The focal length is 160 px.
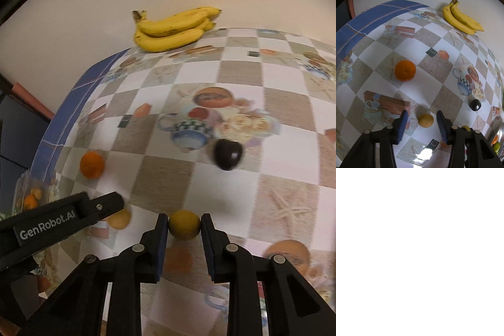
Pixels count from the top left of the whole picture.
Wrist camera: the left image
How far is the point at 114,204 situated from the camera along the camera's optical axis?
13.7 cm

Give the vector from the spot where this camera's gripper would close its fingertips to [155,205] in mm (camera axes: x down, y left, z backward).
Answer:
(-5, 26, -37)

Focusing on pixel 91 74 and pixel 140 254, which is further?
pixel 91 74

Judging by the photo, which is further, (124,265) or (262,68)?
(262,68)

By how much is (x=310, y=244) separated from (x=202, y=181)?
0.124 meters

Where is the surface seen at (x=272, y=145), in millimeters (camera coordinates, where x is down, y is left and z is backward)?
(-24, -103, -133)

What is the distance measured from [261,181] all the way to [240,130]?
0.058 metres

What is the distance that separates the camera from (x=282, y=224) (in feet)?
0.344

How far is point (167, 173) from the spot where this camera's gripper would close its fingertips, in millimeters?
61

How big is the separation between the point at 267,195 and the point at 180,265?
4.08 inches

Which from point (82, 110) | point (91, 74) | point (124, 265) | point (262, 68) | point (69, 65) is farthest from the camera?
point (69, 65)

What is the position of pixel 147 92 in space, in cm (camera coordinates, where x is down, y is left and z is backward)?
(-12.4, 3.6, -24.0)

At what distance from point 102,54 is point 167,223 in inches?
25.12

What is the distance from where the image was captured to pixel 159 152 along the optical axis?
7.31 inches

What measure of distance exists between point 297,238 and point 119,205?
0.167 metres

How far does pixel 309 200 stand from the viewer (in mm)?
99

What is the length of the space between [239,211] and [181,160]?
0.259 ft

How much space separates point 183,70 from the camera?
0.228 m

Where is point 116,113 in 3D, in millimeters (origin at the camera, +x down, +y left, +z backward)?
(-94, 90, -254)

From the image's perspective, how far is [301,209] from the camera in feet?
0.332

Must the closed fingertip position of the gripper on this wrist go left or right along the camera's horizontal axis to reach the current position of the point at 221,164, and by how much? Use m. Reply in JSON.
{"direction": "right", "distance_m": 0.034}

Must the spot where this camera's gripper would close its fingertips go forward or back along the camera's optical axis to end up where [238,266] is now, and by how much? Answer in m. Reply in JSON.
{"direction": "back", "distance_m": 0.070}

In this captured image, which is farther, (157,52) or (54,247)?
(157,52)

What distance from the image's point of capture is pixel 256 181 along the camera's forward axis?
0.129 m

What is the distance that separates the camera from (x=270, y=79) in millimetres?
159

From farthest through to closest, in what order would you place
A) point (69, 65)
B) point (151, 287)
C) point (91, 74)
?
1. point (69, 65)
2. point (91, 74)
3. point (151, 287)

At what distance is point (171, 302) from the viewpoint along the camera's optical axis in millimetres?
115
